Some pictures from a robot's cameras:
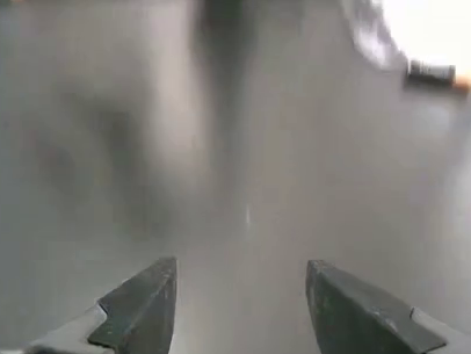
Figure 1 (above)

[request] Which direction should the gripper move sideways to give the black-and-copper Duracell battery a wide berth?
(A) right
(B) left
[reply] B
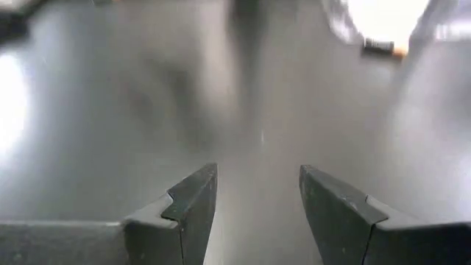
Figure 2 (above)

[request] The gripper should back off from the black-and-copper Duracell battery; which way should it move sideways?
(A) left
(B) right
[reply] A
